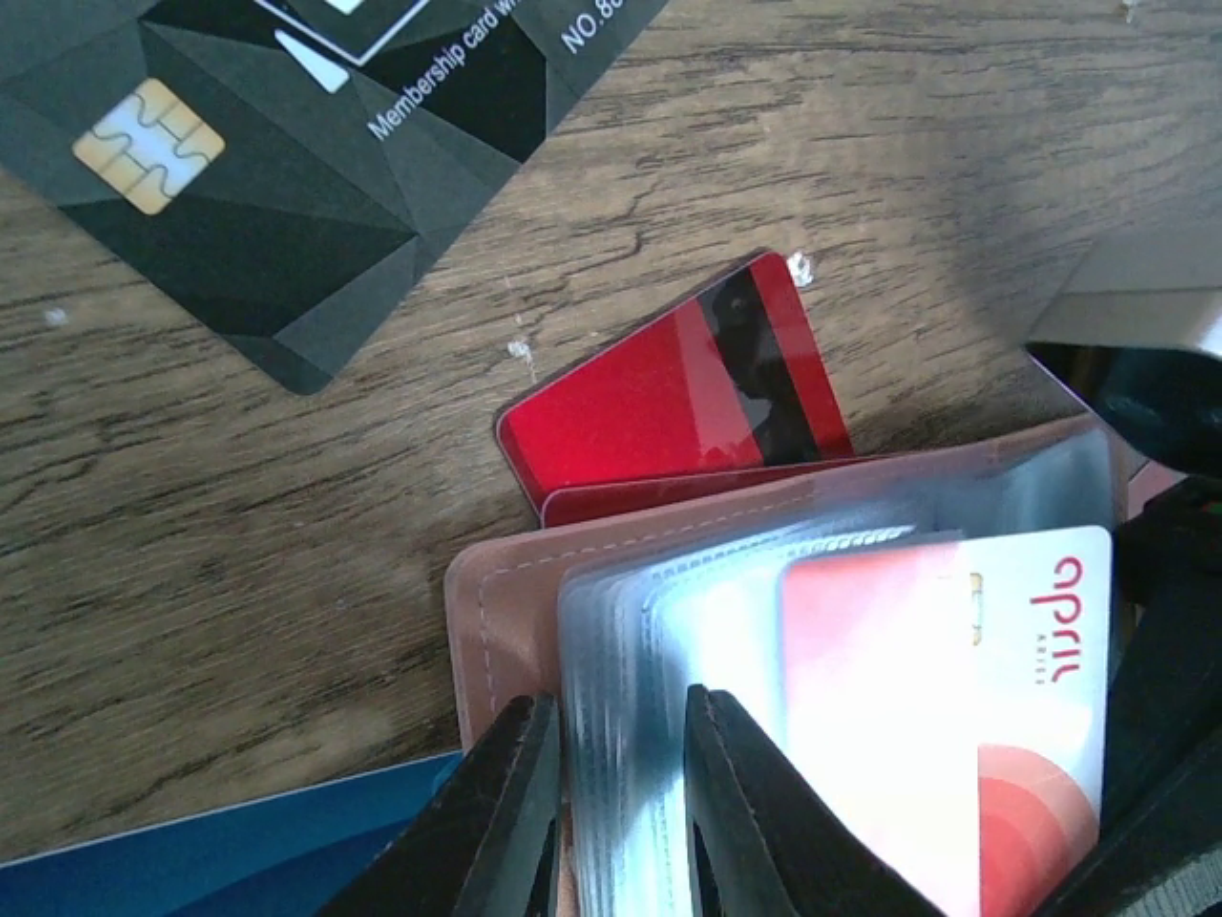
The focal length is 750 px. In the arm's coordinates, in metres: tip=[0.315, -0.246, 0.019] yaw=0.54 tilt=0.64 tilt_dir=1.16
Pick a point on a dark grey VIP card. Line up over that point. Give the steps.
Dark grey VIP card: at (281, 157)
Spot straight below the gripper: (623, 737)
Offset right in the image ≈ -0.037 m
Offset up in the image ≈ 0.069 m
Image right, in the arm's axes = (cos(yaw), sin(yaw)) = (cos(0.54), sin(0.54)) = (0.858, 0.514)
Image up, in the arm's axes = (-sin(yaw), cos(yaw)) = (-0.514, 0.858)
Move = offset right · image right + offset up · image up = -0.037 · (0.858, 0.514) + 0.069 · (-0.514, 0.858) = (-0.067, 0.040) m
Target = tip + move = (0.315, -0.246) + (-0.067, 0.040) = (0.248, -0.206) m
Distance to move = √((-0.067)² + 0.040²) = 0.078 m
Lined up to begin with (within 0.02 m)? 0.078 ≥ 0.02, so no
